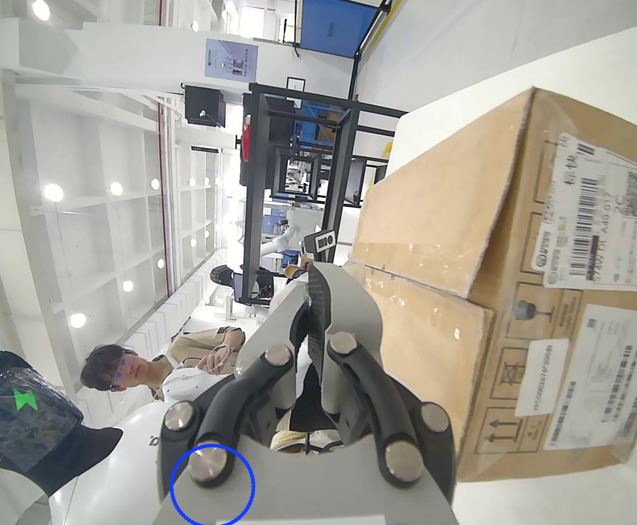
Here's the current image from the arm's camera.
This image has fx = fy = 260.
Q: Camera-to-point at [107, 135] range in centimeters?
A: 388.3
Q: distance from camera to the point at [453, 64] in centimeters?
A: 146.5
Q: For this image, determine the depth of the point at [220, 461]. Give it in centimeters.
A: 5.2
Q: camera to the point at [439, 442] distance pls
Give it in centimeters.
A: 6.1
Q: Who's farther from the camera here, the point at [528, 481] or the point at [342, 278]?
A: point at [528, 481]
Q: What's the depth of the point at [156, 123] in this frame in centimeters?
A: 468.7
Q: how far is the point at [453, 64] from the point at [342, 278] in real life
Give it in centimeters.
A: 193.6
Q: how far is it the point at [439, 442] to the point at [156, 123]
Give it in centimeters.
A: 605.4
